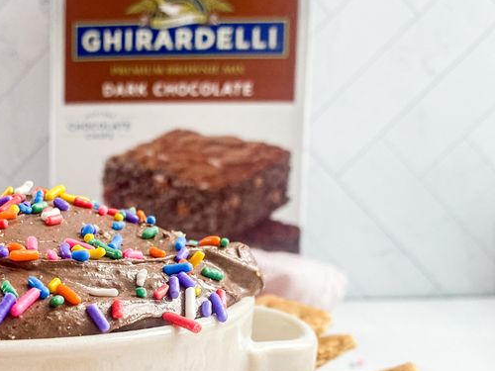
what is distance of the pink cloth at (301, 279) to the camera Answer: 540 millimeters
